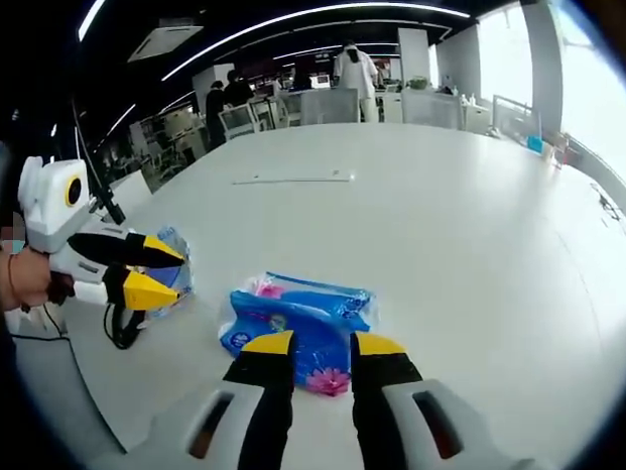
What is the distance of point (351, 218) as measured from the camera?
0.316m

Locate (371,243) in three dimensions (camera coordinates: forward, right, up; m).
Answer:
(0.269, 0.076, -0.011)

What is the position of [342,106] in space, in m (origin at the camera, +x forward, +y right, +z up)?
(1.215, 0.187, 0.852)

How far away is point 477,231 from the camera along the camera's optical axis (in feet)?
0.815

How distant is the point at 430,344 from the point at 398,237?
15.0cm

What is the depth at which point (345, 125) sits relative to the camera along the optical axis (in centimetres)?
82.1

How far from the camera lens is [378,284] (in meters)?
0.220

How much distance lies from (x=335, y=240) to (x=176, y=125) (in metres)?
5.711

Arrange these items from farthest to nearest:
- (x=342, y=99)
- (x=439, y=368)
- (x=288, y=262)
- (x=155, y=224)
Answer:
(x=342, y=99), (x=155, y=224), (x=288, y=262), (x=439, y=368)

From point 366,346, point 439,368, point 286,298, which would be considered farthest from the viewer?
point 286,298

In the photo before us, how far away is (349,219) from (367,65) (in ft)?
8.244

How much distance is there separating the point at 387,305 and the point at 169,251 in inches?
8.95

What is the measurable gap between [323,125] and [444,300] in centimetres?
89.4

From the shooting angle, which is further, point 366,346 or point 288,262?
point 288,262

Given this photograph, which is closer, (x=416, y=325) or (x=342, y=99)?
(x=416, y=325)

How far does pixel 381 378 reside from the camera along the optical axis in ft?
0.200

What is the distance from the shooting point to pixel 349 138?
0.651 m

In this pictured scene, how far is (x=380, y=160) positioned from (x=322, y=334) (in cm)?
43.0

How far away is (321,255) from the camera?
0.878 ft

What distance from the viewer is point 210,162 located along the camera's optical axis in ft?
2.456

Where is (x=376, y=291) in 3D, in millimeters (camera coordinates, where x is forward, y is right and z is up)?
(213, 67, -60)

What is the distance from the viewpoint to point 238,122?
2420 millimetres

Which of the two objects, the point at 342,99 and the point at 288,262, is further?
the point at 342,99
